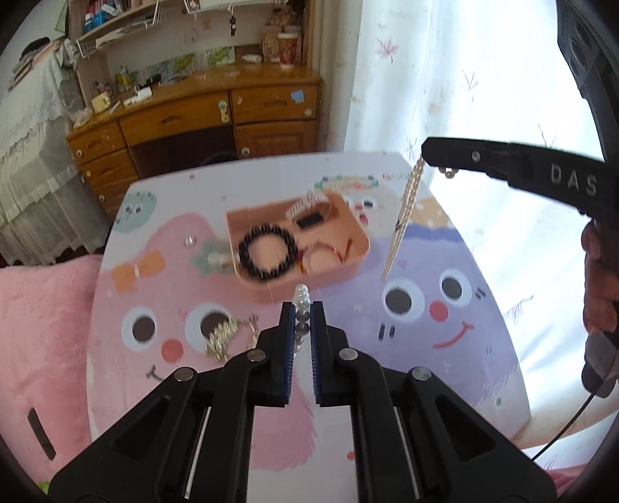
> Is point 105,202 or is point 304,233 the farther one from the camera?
I'd go with point 105,202.
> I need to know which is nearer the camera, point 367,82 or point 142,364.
That would be point 142,364.
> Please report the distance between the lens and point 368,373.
I'd estimate 6.5 cm.
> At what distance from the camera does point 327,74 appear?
Somewhere near 72.3 cm.
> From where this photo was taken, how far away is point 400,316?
I'd say 29.2 cm.
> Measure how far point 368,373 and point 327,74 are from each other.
Best guess: 94.2 cm.
